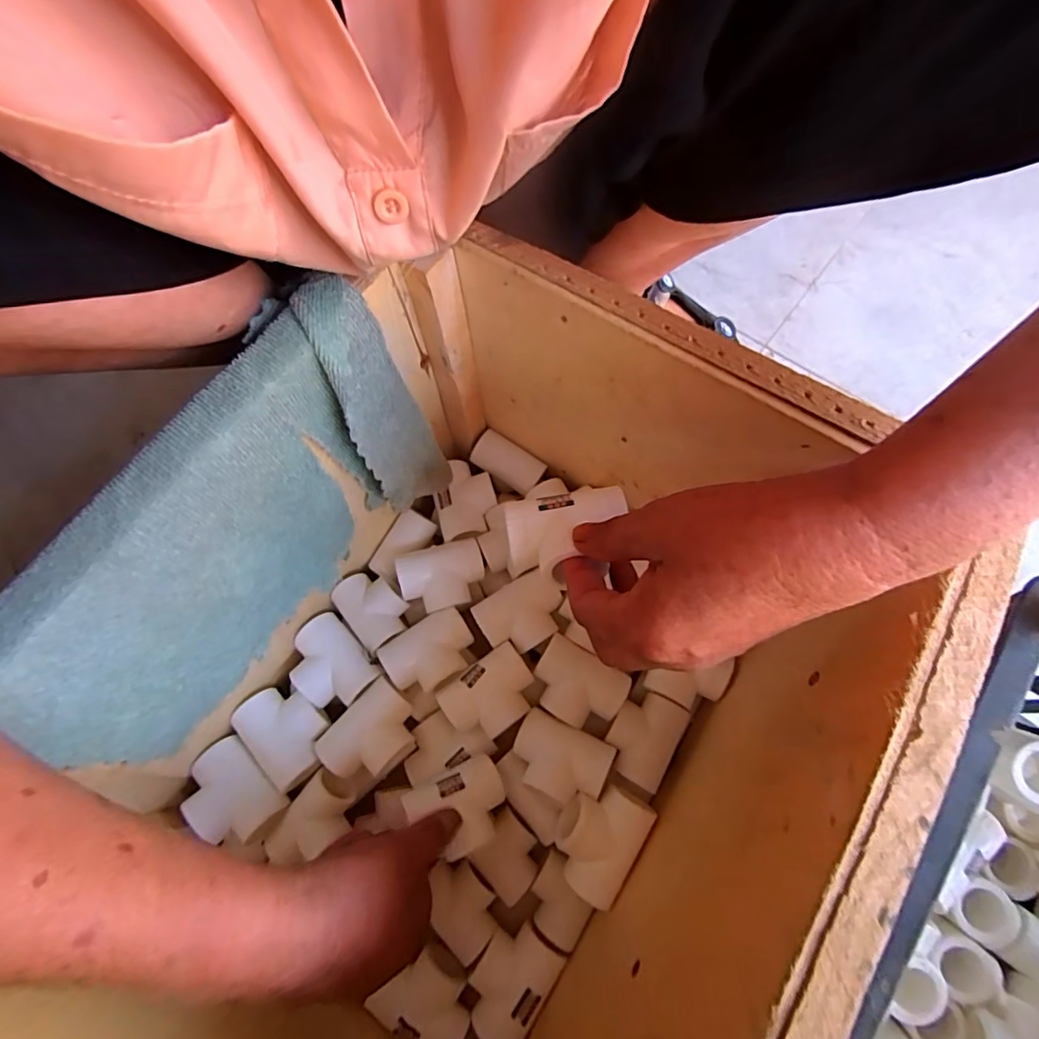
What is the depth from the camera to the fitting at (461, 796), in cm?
34.6
